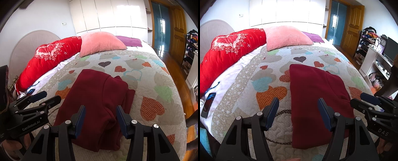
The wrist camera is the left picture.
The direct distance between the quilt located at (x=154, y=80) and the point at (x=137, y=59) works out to 20.9 cm.
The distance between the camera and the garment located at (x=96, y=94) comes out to 21.6 cm.
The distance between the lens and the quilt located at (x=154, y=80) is 28.4 cm.
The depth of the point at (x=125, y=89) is 21.8 cm.
